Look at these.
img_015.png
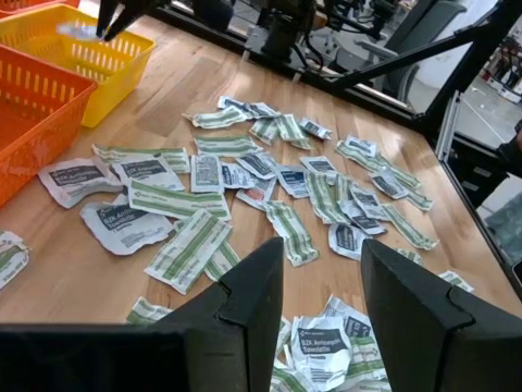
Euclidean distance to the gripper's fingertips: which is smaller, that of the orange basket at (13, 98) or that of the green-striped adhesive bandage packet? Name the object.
the green-striped adhesive bandage packet

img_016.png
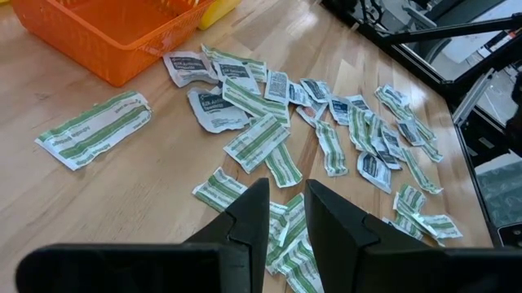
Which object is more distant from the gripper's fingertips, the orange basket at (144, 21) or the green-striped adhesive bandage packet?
the orange basket

